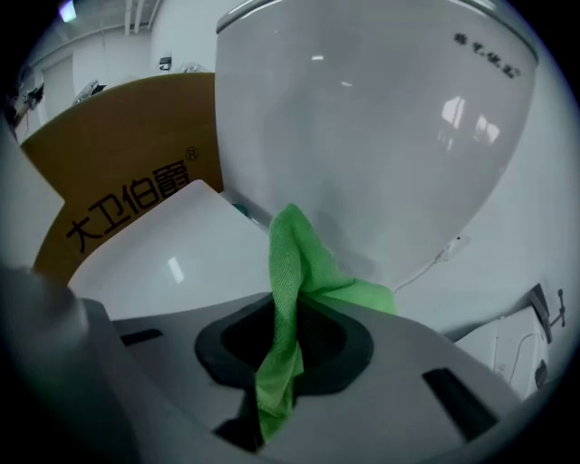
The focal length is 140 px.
**What's the depth of the cloth seen at (291, 271) in this frame, in mm?**
Approximately 100 mm

**camera to the tank seen at (363, 119) longer than camera to the lid seen at (171, 245)?**
No

**how far away is the cloth seen at (291, 271) from the tank seen at (363, 119)
(Unit: mm)**
Approximately 122 mm

**From where this photo was taken, how far away is point (286, 169), in mm?**
Approximately 141 mm

**Looking at this photo, what's the depth of point (352, 196), in mm?**
Approximately 109 mm

**Point (311, 213) is further than point (331, 130) by how much, in mm?**
Approximately 58 mm

**Which has the larger depth value, point (388, 246) or point (195, 234)?**
Point (195, 234)

**Distance from camera to point (311, 243): does it exceed 200 mm?**
No

